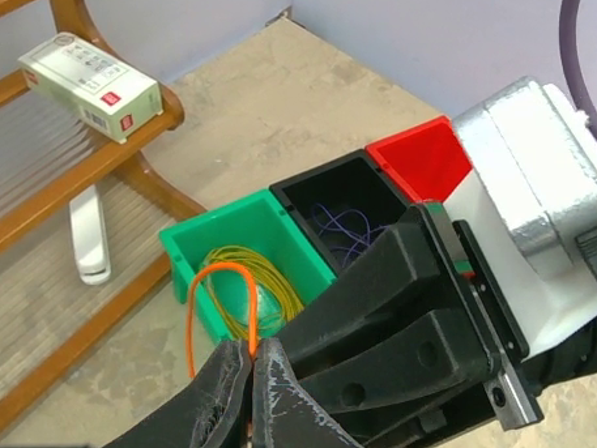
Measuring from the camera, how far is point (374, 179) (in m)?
0.60

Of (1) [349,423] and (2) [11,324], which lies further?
(2) [11,324]

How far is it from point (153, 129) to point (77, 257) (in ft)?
0.47

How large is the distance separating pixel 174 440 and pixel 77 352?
46.1 centimetres

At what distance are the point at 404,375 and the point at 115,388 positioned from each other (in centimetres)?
40.1

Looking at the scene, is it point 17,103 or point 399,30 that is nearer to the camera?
point 17,103

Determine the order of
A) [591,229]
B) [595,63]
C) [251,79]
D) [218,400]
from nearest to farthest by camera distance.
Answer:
[218,400] < [591,229] < [595,63] < [251,79]

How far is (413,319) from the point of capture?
182 millimetres

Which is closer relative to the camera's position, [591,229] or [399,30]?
[591,229]

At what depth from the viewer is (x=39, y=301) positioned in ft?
1.79

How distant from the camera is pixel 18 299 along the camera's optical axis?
0.54 m

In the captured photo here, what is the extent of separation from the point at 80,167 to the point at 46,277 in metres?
0.17

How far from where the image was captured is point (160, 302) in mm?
561

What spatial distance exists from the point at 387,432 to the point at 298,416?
0.409 ft

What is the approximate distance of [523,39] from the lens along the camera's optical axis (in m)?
0.70

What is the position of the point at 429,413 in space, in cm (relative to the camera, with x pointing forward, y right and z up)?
(19.5, 4.6, -6.7)

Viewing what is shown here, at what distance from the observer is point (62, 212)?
0.61 meters

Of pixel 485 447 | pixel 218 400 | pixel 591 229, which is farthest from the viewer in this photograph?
pixel 485 447

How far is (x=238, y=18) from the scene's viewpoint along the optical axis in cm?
81.5

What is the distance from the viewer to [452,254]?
0.18 m

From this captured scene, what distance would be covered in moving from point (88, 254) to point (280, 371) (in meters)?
0.45

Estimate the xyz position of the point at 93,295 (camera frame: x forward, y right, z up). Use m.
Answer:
(0.555, -0.207, -0.072)

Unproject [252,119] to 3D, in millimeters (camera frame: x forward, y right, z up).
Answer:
(738, -60, 135)
